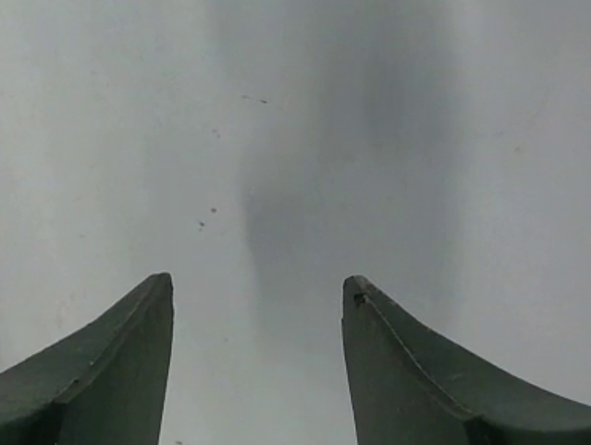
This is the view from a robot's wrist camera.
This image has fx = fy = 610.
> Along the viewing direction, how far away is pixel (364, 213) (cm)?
19
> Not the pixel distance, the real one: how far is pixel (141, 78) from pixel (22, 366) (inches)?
5
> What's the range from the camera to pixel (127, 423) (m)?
0.10
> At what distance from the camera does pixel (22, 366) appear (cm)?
9
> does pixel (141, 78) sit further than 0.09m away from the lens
yes
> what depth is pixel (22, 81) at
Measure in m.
0.21
